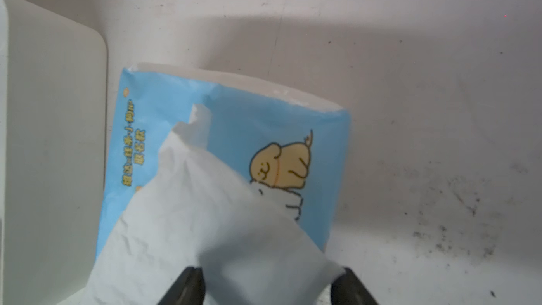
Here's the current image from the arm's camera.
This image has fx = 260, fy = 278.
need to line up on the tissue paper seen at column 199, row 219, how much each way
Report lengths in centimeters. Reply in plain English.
Correction is 2.2 cm to the left and 2.3 cm up.
